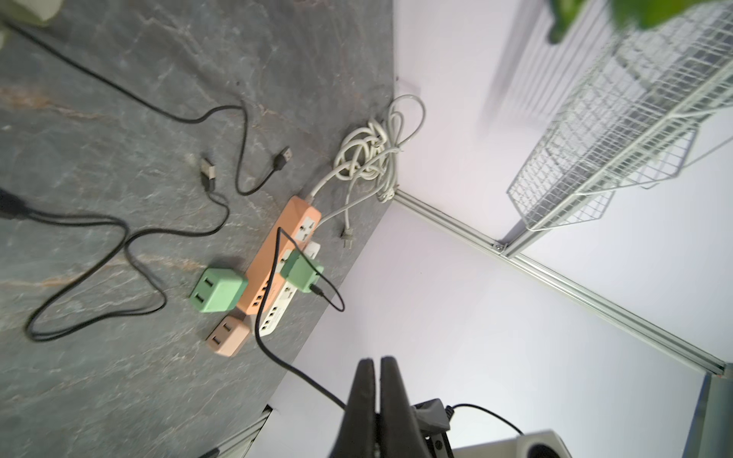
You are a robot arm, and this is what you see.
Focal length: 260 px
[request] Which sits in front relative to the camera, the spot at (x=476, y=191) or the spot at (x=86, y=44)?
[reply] It's the spot at (x=86, y=44).
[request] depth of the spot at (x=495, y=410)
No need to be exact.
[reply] Close to 70 cm.
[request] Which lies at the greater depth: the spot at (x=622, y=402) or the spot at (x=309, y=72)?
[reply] the spot at (x=622, y=402)
